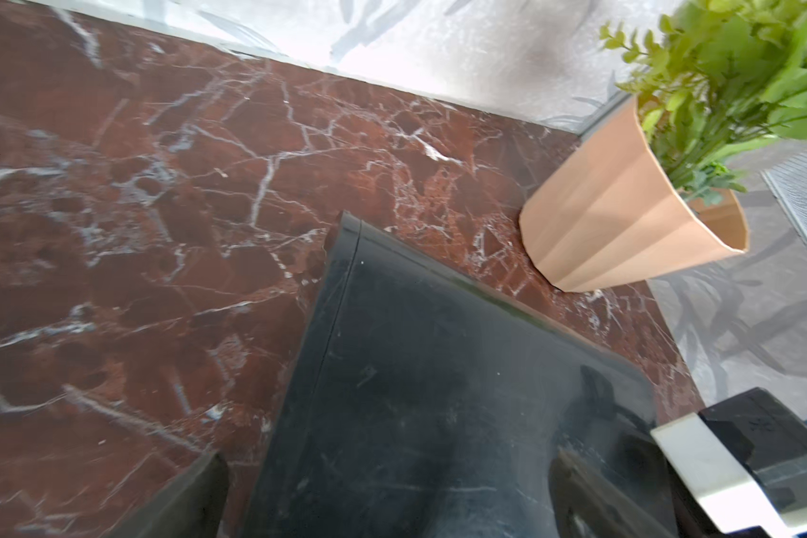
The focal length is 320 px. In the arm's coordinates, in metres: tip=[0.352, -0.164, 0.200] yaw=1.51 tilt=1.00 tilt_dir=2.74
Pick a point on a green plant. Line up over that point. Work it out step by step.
Green plant: pixel (740, 80)
Where the gripper would land: (324, 462)
Offset right in the image ≈ 0.309 m
Offset up in the image ≈ 0.277 m
Image right, in the arm's axes = (cos(yaw), sin(yaw)) = (cos(1.51), sin(1.51)) = (0.061, 0.998)
Image up, in the arm's axes = (-sin(yaw), cos(yaw)) = (-0.998, 0.061)
Move = offset right × image right + offset up × image up = 0.309 × (0.061, 0.998) + 0.277 × (-0.998, 0.061) = (-0.258, 0.325) m
Goal = tip + move = (0.352, -0.164) + (-0.258, 0.325) = (0.094, 0.161) m
Distance to move = √((-0.258)² + 0.325²) = 0.415 m
Lined up already (within 0.02 m)? 0.415 ≥ 0.02, so no
